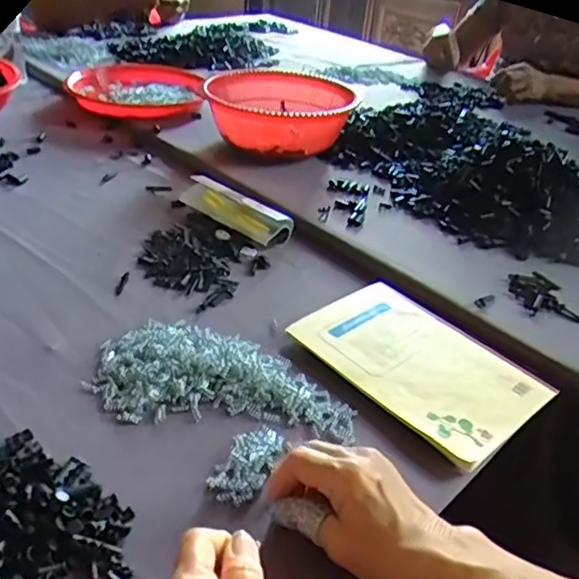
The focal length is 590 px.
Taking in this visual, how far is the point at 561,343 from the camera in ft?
1.92

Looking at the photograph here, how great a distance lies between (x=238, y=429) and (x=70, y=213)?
42.5 centimetres

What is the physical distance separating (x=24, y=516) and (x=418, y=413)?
29.5 centimetres

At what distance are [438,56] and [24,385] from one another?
4.108 feet

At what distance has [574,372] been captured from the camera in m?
0.53

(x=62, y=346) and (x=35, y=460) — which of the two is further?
(x=62, y=346)

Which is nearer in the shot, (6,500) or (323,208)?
(6,500)

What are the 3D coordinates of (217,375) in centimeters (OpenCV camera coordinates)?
(-6.0, 7.2, 49.3)

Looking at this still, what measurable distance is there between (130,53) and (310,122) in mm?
714

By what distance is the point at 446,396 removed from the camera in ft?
1.60

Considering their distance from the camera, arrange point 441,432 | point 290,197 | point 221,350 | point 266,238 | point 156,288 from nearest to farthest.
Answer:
point 441,432 < point 221,350 < point 156,288 < point 266,238 < point 290,197

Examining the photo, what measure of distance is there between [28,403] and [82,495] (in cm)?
11.3

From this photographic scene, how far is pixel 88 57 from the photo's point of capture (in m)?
1.34

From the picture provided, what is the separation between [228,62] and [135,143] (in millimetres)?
517

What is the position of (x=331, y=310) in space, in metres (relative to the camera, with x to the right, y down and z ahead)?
(0.042, 0.021, 0.584)

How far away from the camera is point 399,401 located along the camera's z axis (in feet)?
1.59

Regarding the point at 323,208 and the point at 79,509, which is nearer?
the point at 79,509

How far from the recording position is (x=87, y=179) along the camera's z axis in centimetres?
83.9

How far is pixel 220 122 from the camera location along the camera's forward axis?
34.28 inches

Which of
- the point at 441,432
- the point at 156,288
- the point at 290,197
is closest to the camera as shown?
the point at 441,432

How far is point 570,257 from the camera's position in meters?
0.72

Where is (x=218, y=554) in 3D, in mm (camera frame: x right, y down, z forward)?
(-38, 142, 314)

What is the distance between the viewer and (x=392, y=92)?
143.0 cm
